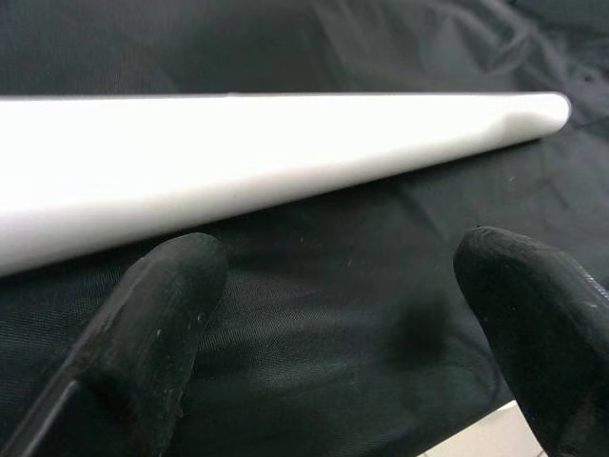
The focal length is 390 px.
The z-distance from the camera to the spot at pixel (425, 322) is 11.9 centimeters.
Between the spot at pixel (392, 28) and the spot at pixel (30, 355), the one more in the foreground is the spot at pixel (30, 355).
The spot at pixel (532, 209) appears at a camera distance of 17.1 centimeters.
In terms of distance to the camera, between the spot at pixel (341, 32) and the spot at pixel (369, 430) the larger belongs to the spot at pixel (341, 32).
The spot at pixel (193, 165) is at a depth of 9.6 centimeters.
Measured point to point, the spot at pixel (425, 322) and the spot at pixel (30, 355) are 10.2 centimeters apart.
